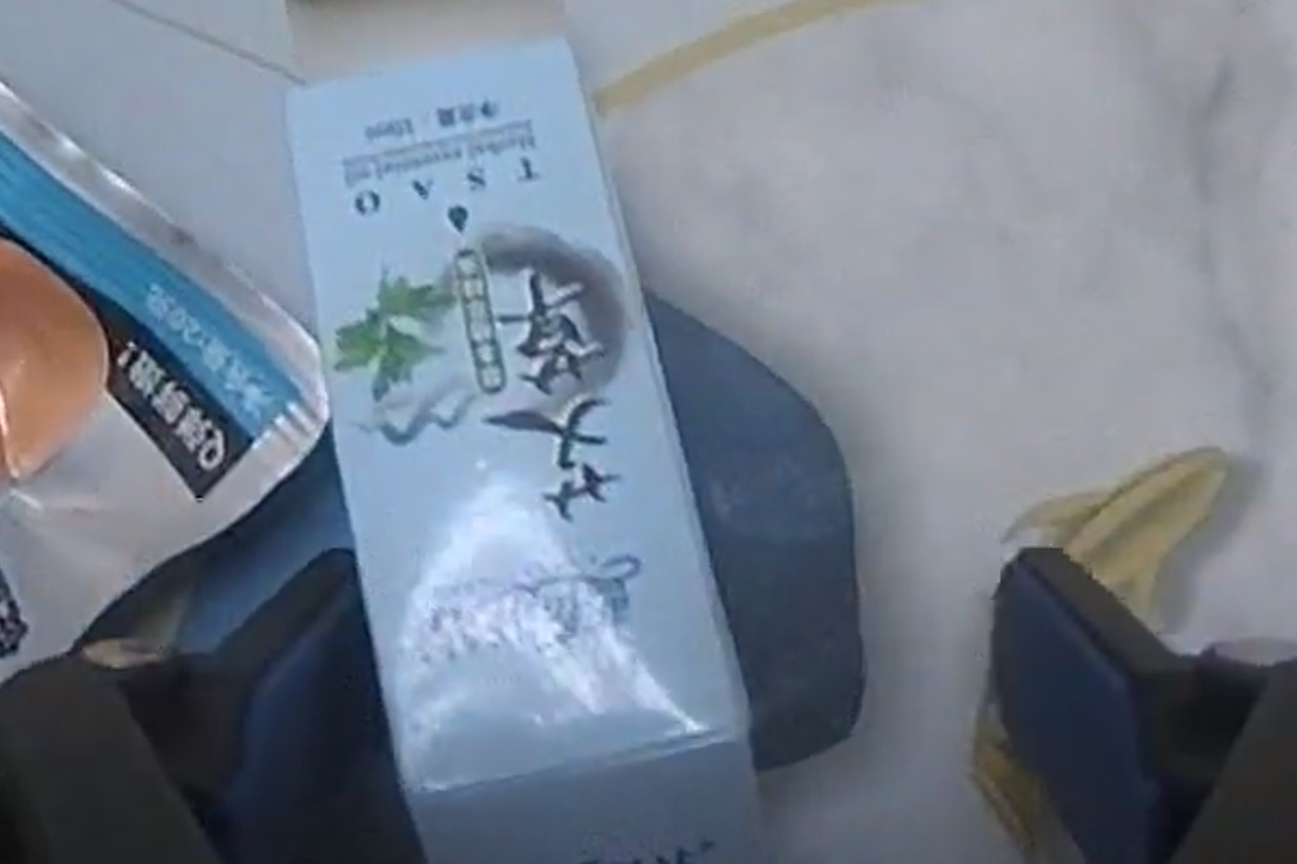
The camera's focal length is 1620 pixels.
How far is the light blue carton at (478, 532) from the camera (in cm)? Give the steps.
True span ≈ 3.0 cm
Opposite edges: (355, 555), (694, 494)
Span in the image = sqrt((694 - 355)^2 + (555 - 494)^2) = 344 px
Distance from the camera = focal length * true span / span in the image = 1620 * 3.0 / 344 = 14.1 cm
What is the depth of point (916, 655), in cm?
16.2
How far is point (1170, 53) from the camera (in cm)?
18.9
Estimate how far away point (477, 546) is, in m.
0.135
